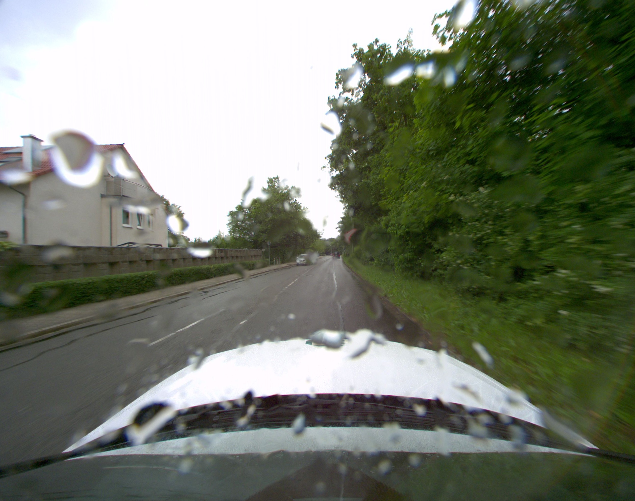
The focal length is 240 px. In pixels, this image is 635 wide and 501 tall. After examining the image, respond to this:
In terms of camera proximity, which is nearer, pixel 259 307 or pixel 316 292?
pixel 259 307

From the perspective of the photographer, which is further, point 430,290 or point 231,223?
point 231,223

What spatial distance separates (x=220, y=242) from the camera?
46.2 m

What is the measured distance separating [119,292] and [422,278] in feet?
37.5

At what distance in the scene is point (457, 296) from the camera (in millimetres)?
5294

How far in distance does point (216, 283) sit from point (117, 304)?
4995 mm

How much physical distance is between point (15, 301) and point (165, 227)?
1781cm

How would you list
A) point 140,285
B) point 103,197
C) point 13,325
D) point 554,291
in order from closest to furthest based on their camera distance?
point 554,291 < point 13,325 < point 140,285 < point 103,197

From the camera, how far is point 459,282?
499 cm

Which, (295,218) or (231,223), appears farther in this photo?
(295,218)

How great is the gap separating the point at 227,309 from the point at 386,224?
6519 mm

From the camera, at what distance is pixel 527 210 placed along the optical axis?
4184 mm

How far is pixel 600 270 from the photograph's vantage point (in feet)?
9.28

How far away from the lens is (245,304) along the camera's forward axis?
23.4ft

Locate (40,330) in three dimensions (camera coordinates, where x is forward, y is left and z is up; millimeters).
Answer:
(5305, 6287, -1803)

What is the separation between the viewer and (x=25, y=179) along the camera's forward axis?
11.8 metres

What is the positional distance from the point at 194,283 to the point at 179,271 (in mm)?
1093

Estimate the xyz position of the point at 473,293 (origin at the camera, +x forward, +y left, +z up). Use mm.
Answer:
(4938, -3145, -903)

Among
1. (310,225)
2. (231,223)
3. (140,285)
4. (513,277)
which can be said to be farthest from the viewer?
(310,225)

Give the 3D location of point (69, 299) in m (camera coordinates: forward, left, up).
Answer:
(7.64, 8.10, -1.59)

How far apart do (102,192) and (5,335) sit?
581 inches

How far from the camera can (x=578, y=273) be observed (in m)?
2.76

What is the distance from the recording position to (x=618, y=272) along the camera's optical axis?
2.43 meters
